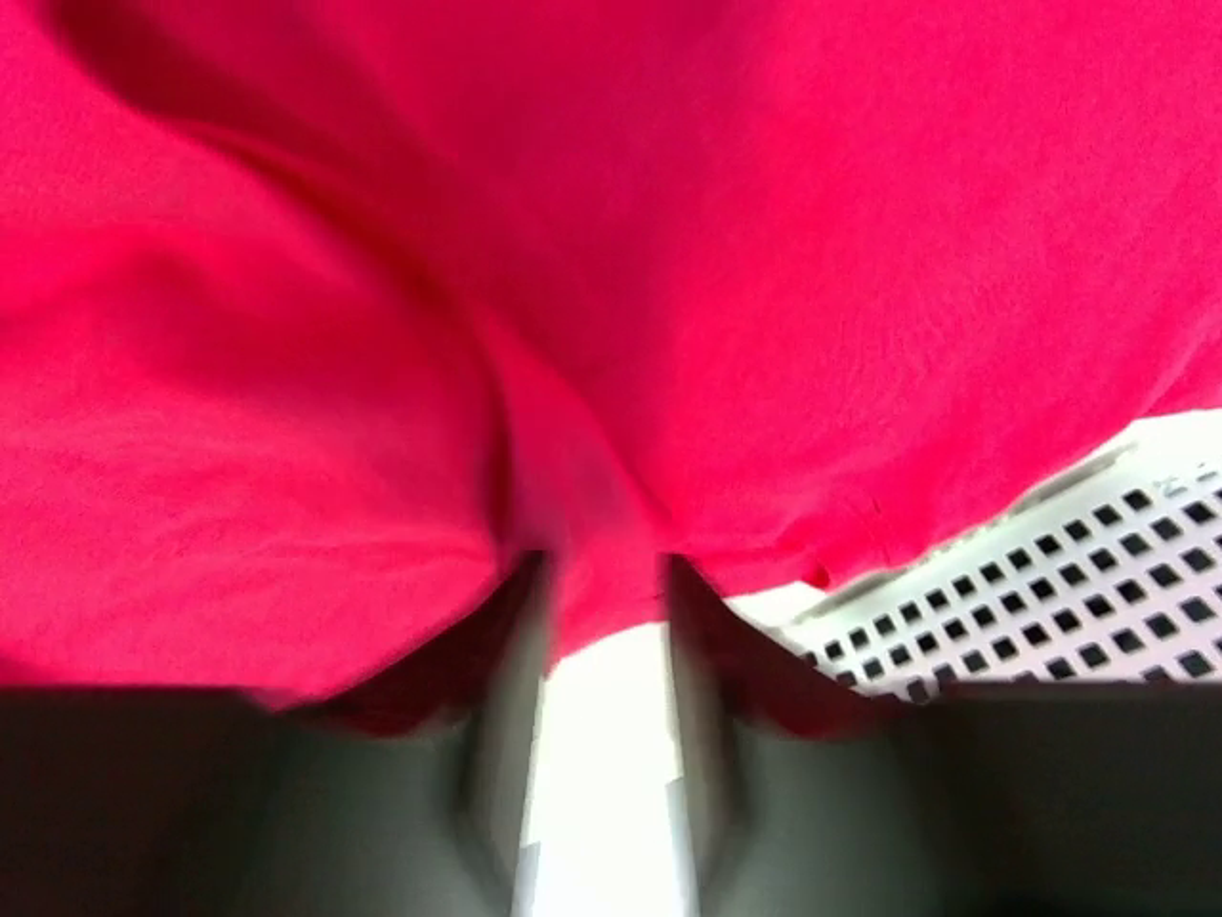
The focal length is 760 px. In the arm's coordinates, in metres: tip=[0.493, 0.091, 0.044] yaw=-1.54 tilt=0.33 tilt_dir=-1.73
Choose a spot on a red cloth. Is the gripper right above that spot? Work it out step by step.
Red cloth: at (392, 297)
Going straight down, the gripper lands at: (562, 447)
Error right in the picture ≈ -0.026 m
Error up in the picture ≈ 0.046 m
Picture right, in the arm's axes = (cos(yaw), sin(yaw)) = (cos(-1.54), sin(-1.54)) = (0.031, -1.000)
Picture up, in the arm's axes = (-sin(yaw), cos(yaw)) = (1.000, 0.031)
Move = error right * picture right + error up * picture up = -0.026 * (0.031, -1.000) + 0.046 * (1.000, 0.031) = (0.045, 0.027) m
Goal = tip + move = (0.493, 0.091) + (0.045, 0.027) = (0.538, 0.118) m
Length of the move = sqrt(0.045^2 + 0.027^2) = 0.052 m
Lined up (within 0.02 m)? 0.052 >= 0.02, so no
